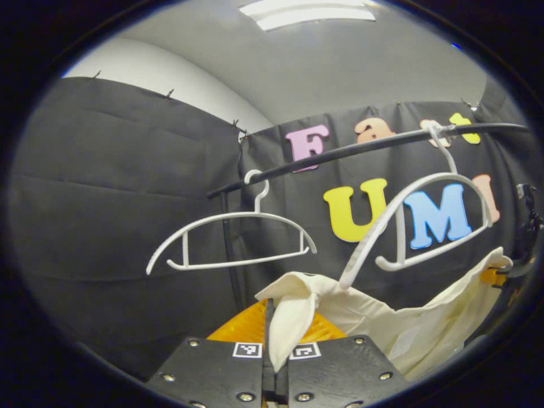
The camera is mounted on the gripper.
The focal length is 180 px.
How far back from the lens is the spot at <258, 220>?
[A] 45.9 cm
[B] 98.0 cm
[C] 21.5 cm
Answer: [B]
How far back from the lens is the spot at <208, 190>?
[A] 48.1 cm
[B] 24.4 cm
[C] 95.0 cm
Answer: [C]
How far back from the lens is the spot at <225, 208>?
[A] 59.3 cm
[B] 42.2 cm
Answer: [B]
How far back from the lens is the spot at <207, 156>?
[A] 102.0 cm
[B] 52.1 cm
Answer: [A]
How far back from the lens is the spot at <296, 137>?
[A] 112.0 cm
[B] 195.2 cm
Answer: [A]
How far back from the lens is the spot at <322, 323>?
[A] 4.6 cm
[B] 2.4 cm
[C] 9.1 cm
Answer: [C]
